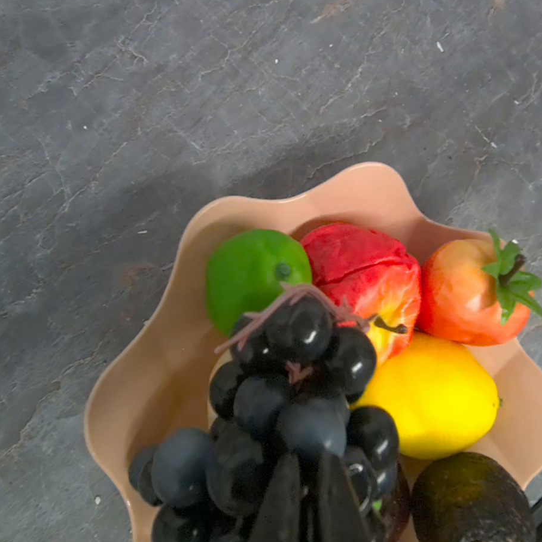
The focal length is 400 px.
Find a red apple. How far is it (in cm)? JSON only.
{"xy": [364, 268], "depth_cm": 19.5}
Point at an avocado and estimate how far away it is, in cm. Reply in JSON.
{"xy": [468, 500], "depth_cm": 18.1}
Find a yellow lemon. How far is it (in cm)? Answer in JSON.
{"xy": [432, 385], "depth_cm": 20.9}
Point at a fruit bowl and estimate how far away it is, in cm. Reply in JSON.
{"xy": [149, 395], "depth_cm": 19.5}
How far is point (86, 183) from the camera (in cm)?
24.9
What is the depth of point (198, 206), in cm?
26.5
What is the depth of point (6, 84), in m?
0.247
